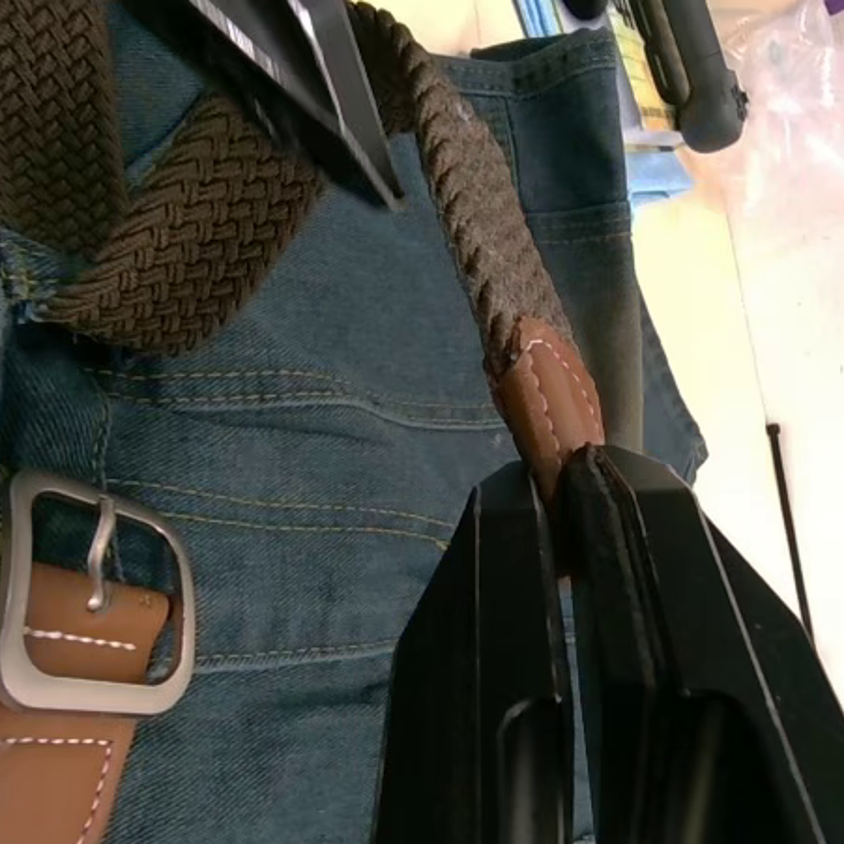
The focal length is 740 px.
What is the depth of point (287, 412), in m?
0.207
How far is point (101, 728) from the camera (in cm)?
13.5
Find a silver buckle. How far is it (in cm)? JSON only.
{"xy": [21, 683], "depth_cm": 12.0}
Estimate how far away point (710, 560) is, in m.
0.069
